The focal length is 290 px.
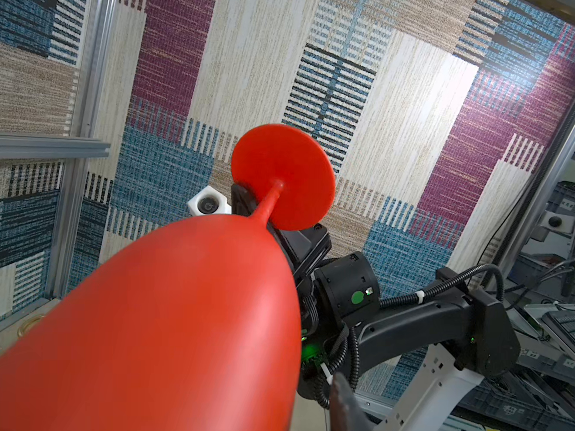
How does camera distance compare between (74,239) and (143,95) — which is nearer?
(143,95)

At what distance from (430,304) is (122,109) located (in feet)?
2.33

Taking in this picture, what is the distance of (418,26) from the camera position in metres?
0.61

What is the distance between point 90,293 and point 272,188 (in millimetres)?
131

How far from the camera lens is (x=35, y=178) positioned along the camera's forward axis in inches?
24.11

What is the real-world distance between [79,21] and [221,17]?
27.4cm

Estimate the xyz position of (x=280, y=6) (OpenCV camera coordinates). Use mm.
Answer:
(-14, -399, 608)

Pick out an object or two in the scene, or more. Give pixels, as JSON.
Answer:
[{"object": "bowl", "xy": [161, 332]}]

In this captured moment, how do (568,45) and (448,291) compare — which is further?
(568,45)

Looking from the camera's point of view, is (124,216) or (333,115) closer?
(333,115)

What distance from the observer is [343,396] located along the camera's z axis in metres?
0.08

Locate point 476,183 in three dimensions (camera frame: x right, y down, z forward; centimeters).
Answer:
(44.3, -7.0, 68.0)

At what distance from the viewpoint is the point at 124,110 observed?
2.194 feet

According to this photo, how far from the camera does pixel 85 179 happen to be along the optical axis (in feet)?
2.31

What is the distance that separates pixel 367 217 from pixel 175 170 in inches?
18.28

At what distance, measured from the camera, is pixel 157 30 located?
2.075ft

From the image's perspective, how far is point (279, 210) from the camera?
0.676 ft

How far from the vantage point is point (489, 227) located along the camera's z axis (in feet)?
2.31
